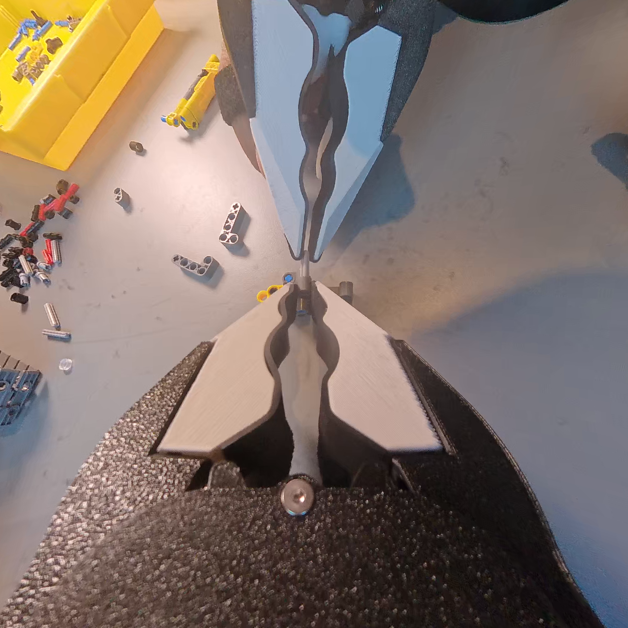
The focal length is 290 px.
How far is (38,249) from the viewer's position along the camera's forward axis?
0.796 ft

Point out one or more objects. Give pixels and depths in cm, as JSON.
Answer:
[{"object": "yellow parts bin", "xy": [54, 68], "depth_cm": 22.0}, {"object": "thin grey axle", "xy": [304, 268], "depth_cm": 15.1}, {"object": "short grey beam", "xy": [232, 222], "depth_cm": 19.3}, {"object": "L-shaped grey beam", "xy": [196, 267], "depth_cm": 18.9}]

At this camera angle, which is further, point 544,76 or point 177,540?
point 544,76

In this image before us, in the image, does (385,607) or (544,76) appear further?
(544,76)

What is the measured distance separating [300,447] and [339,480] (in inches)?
0.98

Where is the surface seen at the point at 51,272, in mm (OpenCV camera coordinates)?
(-219, -35, 231)

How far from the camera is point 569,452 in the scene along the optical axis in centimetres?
12.3

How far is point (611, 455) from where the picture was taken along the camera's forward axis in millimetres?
120

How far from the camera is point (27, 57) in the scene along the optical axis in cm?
33.0

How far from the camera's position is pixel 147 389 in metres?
0.179

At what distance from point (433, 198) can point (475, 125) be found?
5.7cm

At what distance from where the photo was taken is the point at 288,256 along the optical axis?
0.184m

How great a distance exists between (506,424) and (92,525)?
5.94 inches

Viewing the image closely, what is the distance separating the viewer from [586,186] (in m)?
0.154

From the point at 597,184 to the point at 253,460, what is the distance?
0.209 meters

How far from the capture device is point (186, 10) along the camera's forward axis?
0.973 ft

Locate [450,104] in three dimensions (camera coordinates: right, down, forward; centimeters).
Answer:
(8.8, -13.6, 18.8)

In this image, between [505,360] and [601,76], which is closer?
[505,360]
